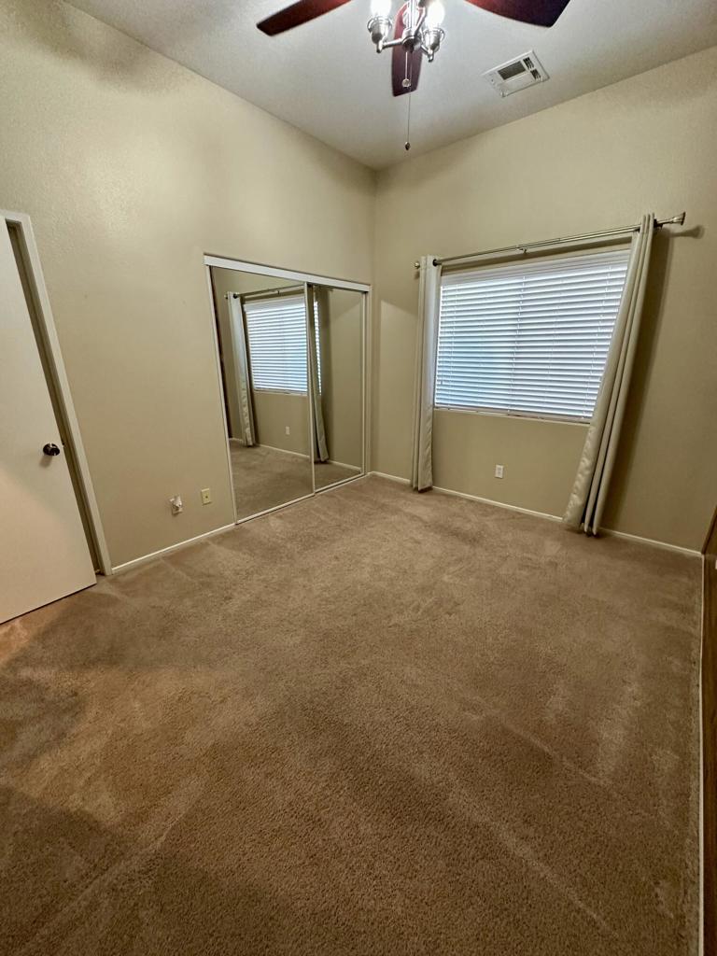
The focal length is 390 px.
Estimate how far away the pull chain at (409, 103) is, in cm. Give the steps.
Opposite edges: (407, 65), (406, 152)
Actual size ~ 36.4 cm
Size in pixels = sqrt((407 - 406)**2 + (152 - 65)**2) = 87 px
Distance = focal length * actual size / size in pixels = 390 * 36.4 / 87 = 163.2 cm
